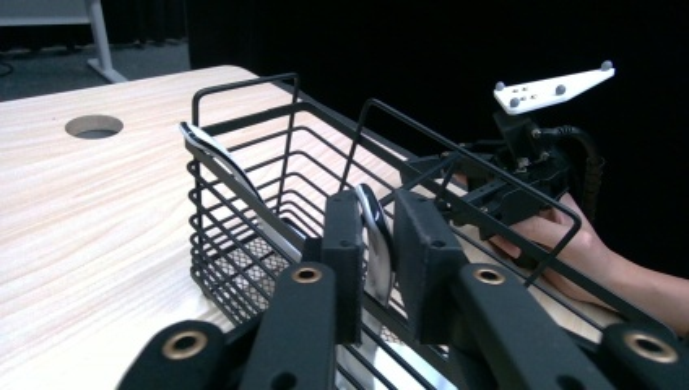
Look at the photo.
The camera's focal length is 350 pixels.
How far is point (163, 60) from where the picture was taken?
205.2 centimeters
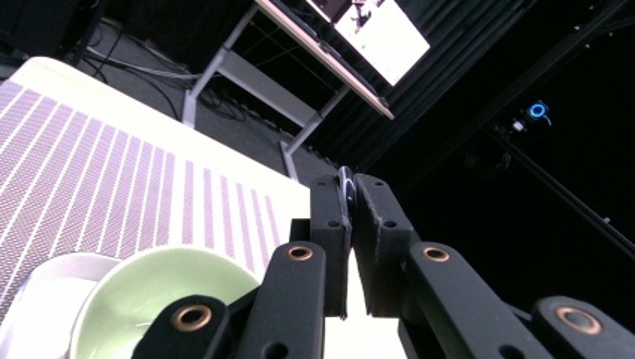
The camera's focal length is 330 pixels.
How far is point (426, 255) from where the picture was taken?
7.1 centimeters
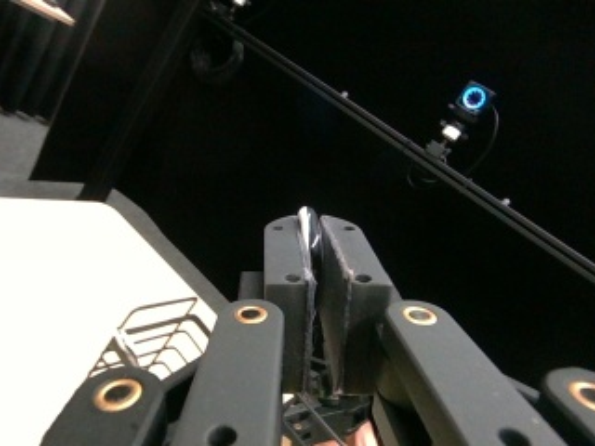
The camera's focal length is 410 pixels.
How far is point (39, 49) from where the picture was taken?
200.8 centimeters
